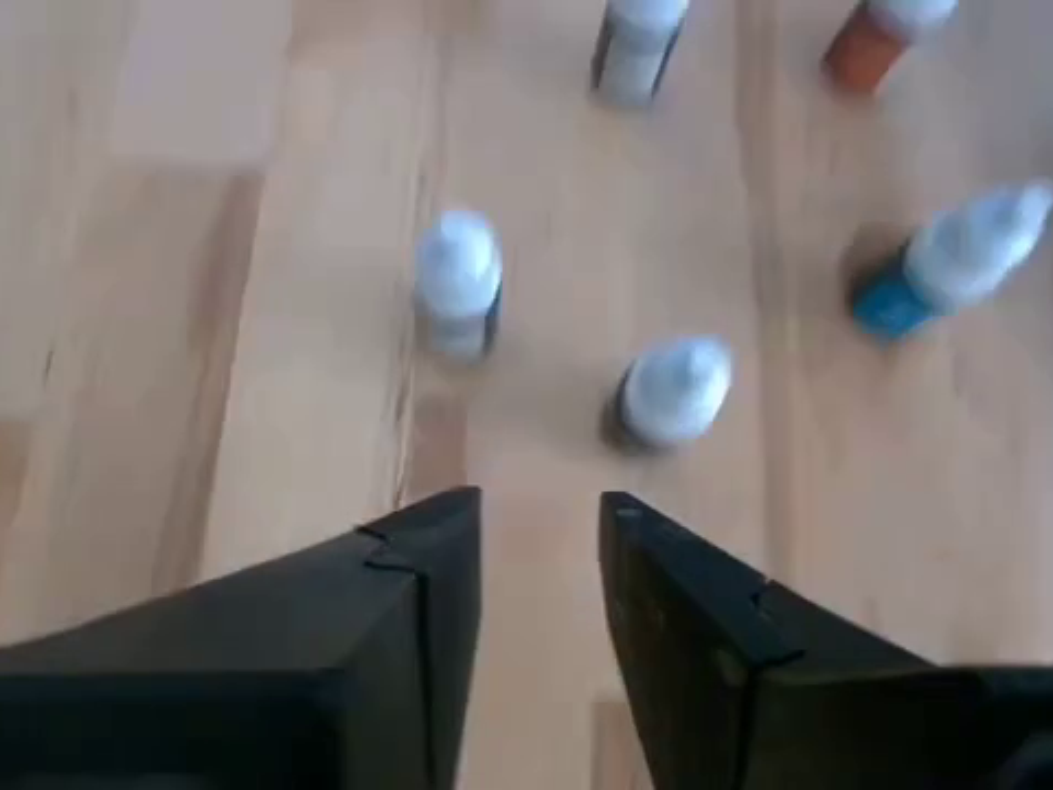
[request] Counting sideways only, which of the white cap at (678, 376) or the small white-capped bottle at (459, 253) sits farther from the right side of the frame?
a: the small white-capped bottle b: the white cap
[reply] a
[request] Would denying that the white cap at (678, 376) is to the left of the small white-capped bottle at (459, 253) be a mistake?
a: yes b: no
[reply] b
